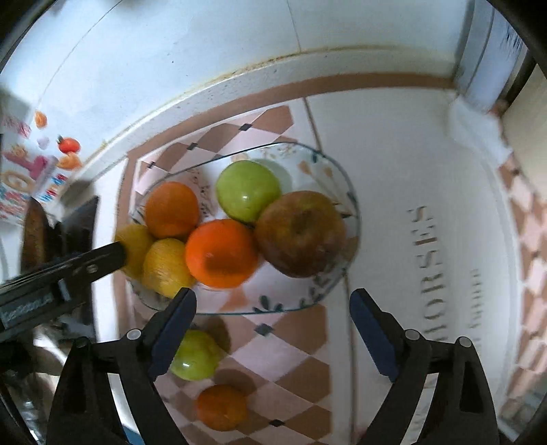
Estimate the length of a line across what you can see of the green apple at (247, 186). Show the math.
True size ~ 5.0 cm
Edge pixels: (224, 211), (266, 167)
Size in pixels = sqrt((266 - 224)**2 + (211 - 167)**2) = 61 px
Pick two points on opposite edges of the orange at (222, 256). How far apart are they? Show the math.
True size ~ 5.6 cm
Edge pixels: (222, 219), (222, 288)
Size in pixels = 288 - 219 = 69 px
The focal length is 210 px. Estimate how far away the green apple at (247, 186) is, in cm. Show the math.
Depth = focal length * true size / size in pixels = 210 * 5.0 / 61 = 17.2 cm
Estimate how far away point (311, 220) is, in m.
0.135
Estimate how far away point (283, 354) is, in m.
0.180
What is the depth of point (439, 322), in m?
0.144
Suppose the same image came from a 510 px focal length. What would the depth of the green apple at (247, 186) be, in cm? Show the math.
Depth = focal length * true size / size in pixels = 510 * 5.0 / 61 = 41.8 cm
